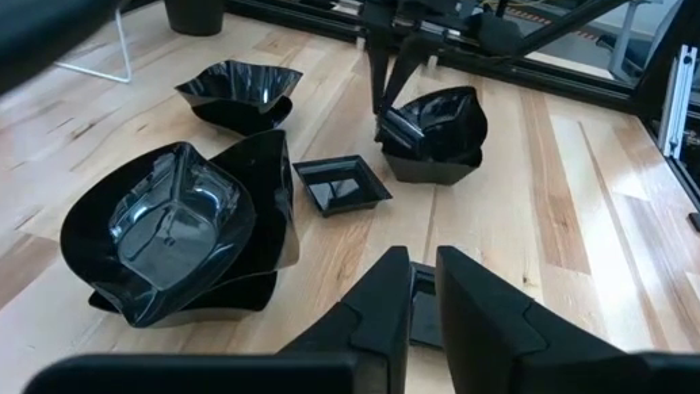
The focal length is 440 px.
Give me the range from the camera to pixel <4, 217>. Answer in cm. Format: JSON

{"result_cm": 30}

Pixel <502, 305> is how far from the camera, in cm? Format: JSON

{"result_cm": 7}

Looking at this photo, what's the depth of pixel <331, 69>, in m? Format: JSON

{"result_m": 0.56}

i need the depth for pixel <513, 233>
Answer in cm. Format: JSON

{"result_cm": 36}

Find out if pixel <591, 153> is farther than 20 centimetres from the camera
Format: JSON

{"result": true}

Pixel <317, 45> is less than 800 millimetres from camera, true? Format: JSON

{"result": true}

